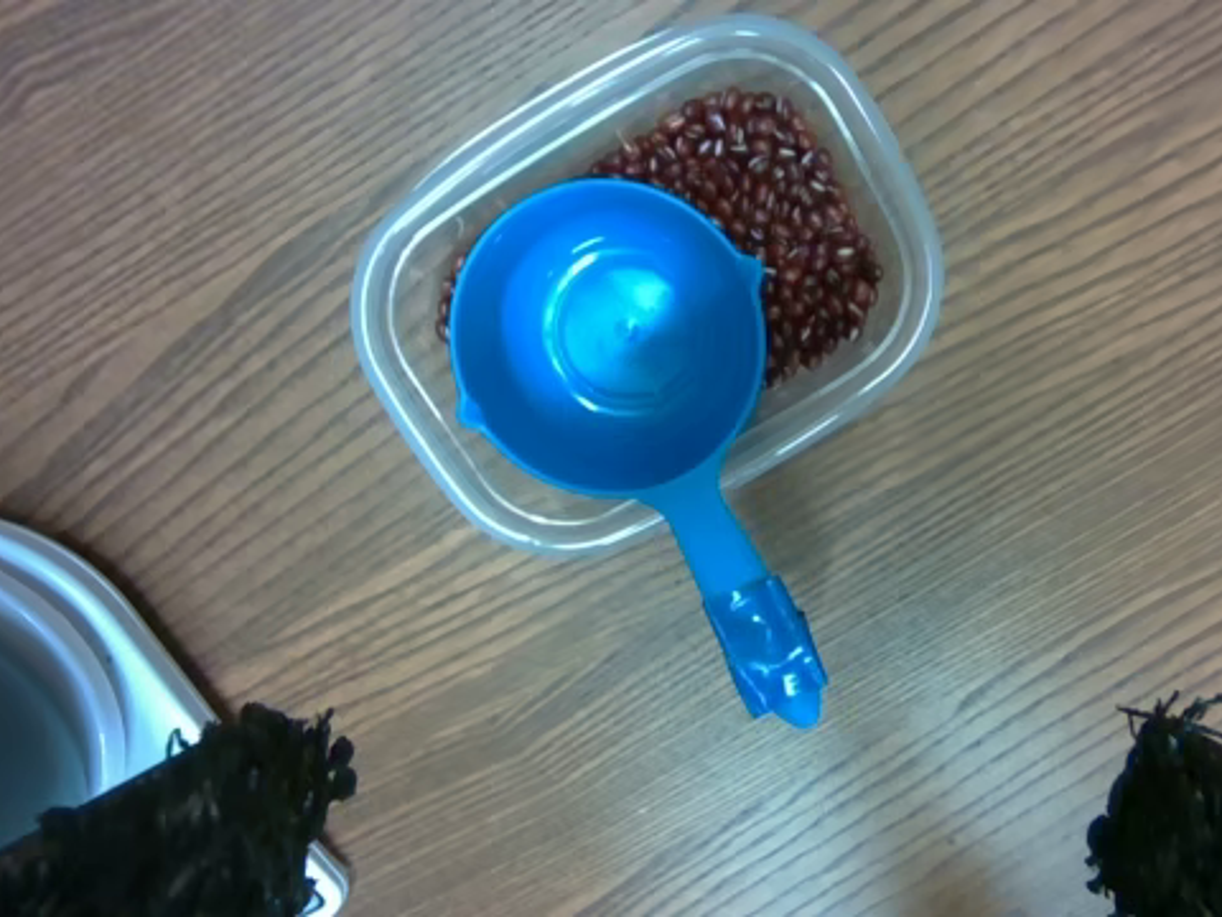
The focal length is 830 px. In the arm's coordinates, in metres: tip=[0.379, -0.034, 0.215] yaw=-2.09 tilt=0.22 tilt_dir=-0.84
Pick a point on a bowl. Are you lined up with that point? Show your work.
Bowl: pixel (749, 52)
Spot straight below the gripper: (695, 468)
Offset right in the picture ≈ 0.016 m
Offset up in the picture ≈ 0.112 m
Picture right, in the arm's axes = (cos(yaw), sin(yaw)) = (cos(-2.09), sin(-2.09)) = (-0.496, -0.868)
Picture up, in the arm's axes = (-sin(yaw), cos(yaw)) = (0.868, -0.496)
Move = offset right × picture right + offset up × picture up = 0.016 × (-0.496, -0.868) + 0.112 × (0.868, -0.496) = (0.089, -0.069) m
Goal = tip + move = (0.379, -0.034) + (0.089, -0.069) = (0.468, -0.103) m
Length of the move = √(0.089² + (-0.069)²) = 0.113 m
Lined up (within 0.02 m)? 0.113 ≥ 0.02, so no
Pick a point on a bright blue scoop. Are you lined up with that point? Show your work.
Bright blue scoop: pixel (609, 317)
Spot straight below the gripper: (695, 468)
Offset right in the picture ≈ -0.026 m
Offset up in the picture ≈ 0.040 m
Picture right, in the arm's axes = (cos(yaw), sin(yaw)) = (cos(-2.09), sin(-2.09)) = (-0.496, -0.868)
Picture up, in the arm's axes = (-sin(yaw), cos(yaw)) = (0.868, -0.496)
Move = offset right × picture right + offset up × picture up = -0.026 × (-0.496, -0.868) + 0.040 × (0.868, -0.496) = (0.048, 0.003) m
Goal = tip + move = (0.379, -0.034) + (0.048, 0.003) = (0.427, -0.031) m
Length of the move = √(0.048² + 0.003²) = 0.048 m
Lined up (within 0.02 m)? 0.048 ≥ 0.02, so no
